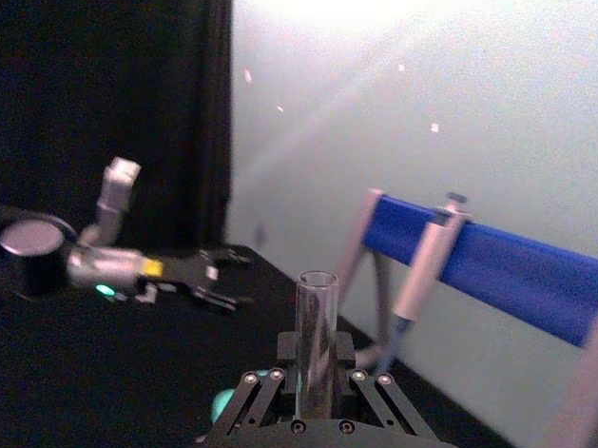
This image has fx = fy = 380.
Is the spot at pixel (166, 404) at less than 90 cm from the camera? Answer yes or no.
Yes
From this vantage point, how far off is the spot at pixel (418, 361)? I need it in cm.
57.3
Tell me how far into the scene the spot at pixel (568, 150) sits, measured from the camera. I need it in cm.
39.4
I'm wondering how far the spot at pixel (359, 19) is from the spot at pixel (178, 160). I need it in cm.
65.1
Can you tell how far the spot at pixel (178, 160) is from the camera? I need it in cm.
107.6
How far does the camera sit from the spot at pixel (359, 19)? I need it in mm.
638
